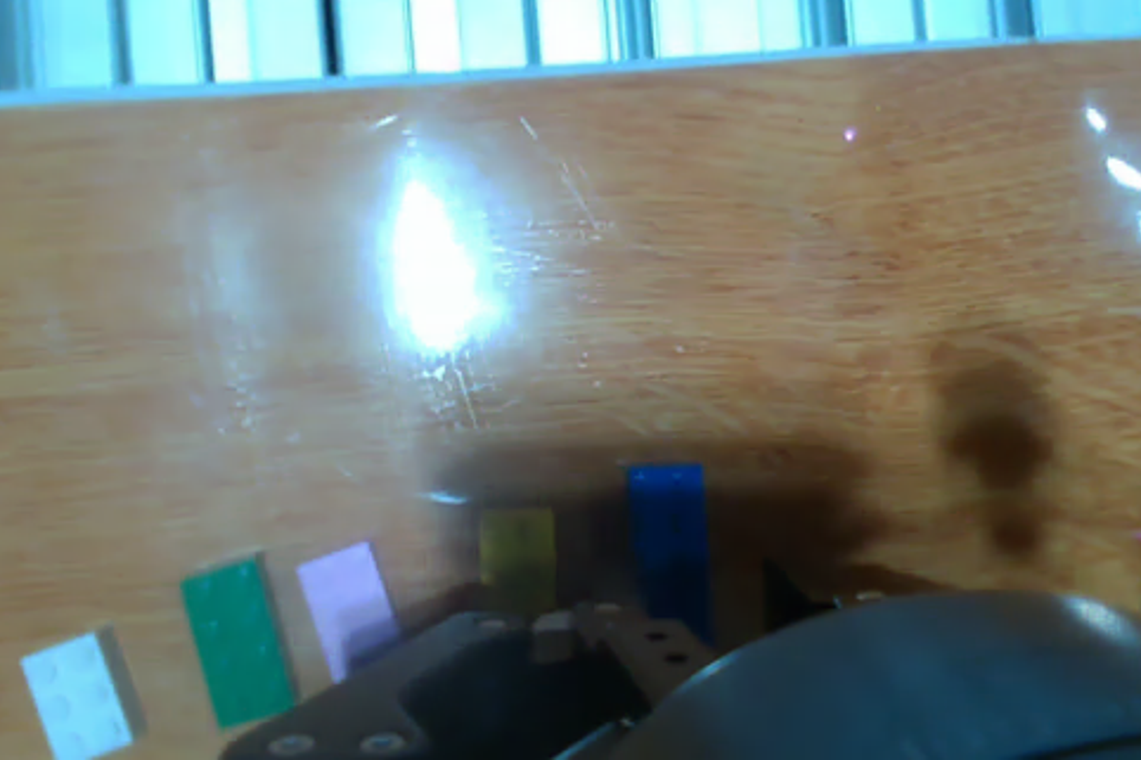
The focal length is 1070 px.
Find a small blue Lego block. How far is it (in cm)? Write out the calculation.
Location: (668, 500)
Endpoints: (634, 558), (707, 550)
Size in the image = √((707 − 634)² + (558 − 550)²) = 73 px
Physical size ≈ 1.6 cm
Distance from the camera = focal length × physical size ÷ size in the image = 1070 × 1.6 ÷ 73 = 23.5 cm
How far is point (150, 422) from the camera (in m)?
0.237
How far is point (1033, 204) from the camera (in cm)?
25.0
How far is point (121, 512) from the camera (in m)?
0.236
